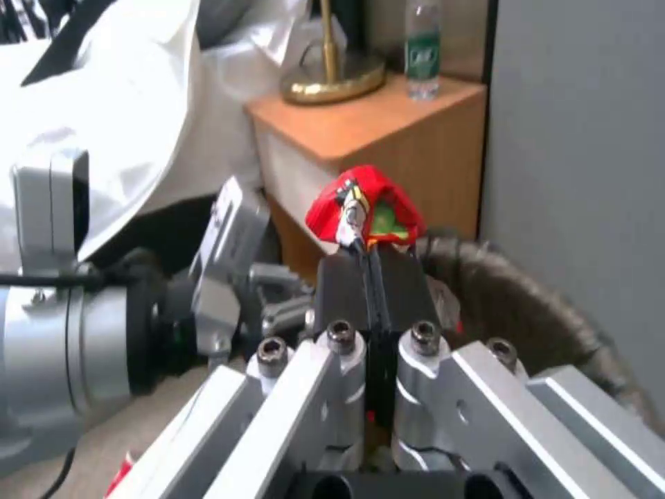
Which is at a greater distance from the camera, the spot at pixel (x=95, y=294) or the spot at pixel (x=501, y=52)? -> the spot at pixel (x=501, y=52)
Estimate the camera's range to the spot at pixel (x=361, y=72). (in meters) -> 0.683 m
Given the spot at pixel (x=128, y=293) and the spot at pixel (x=627, y=82), return the one closer to the camera. -> the spot at pixel (x=128, y=293)
Depth reading at the spot at pixel (x=176, y=183)? (in meters) -> 0.738 m
Quick one: depth of the spot at pixel (x=91, y=471)? (in meters) -> 0.703 m
